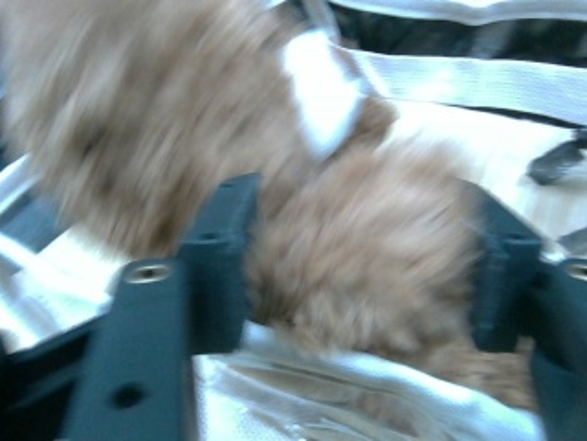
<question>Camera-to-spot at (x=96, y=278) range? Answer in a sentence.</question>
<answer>The distance between the lens and the spot at (x=96, y=278) is 37.8 cm.</answer>
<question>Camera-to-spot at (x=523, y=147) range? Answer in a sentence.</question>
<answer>The distance between the lens and the spot at (x=523, y=147) is 37.3 cm.</answer>
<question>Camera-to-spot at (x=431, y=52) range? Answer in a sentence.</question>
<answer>The distance between the lens and the spot at (x=431, y=52) is 20.2 cm.</answer>
